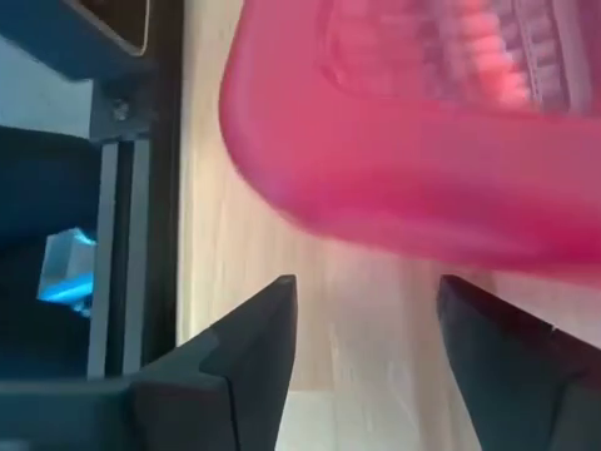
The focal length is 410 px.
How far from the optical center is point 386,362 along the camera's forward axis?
111mm

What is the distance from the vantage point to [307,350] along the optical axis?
0.118 meters

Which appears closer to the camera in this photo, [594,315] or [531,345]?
[531,345]

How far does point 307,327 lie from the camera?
11.9 cm

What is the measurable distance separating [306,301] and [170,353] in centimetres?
6.0

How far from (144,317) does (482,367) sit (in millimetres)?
88

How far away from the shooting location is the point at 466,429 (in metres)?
0.103

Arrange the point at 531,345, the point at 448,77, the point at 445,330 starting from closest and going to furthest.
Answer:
the point at 531,345 < the point at 445,330 < the point at 448,77

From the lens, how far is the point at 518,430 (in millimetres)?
65

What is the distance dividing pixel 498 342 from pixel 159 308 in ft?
0.298

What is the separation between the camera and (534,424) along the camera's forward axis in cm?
6.1

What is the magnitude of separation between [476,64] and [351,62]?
39 millimetres

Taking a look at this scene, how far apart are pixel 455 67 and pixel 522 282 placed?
0.067 metres

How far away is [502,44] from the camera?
0.381ft

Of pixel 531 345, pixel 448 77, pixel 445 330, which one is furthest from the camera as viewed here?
pixel 448 77

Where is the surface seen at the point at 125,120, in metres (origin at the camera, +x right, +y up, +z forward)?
(-0.053, 0.032, 0.129)

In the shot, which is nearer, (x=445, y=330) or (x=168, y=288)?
(x=445, y=330)

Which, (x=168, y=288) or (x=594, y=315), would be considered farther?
(x=168, y=288)

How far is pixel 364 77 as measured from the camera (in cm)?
12.8

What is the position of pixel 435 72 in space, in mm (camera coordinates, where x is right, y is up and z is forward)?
(42, 47, 121)

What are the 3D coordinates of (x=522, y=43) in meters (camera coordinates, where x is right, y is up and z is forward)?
(0.066, 0.054, 0.114)

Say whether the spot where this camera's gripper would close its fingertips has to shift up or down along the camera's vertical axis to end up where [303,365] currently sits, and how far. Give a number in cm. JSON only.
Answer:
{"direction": "down", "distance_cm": 2.2}

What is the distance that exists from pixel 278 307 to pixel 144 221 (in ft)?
0.193

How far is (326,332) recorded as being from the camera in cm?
11.8

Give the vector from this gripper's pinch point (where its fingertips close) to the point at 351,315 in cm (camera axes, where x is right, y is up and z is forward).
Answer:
(-0.6, -0.8, 0.9)

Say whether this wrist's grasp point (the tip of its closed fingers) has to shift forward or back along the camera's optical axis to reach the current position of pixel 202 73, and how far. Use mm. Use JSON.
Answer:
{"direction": "forward", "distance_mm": 33}

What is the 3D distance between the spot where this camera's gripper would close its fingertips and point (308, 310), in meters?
0.023
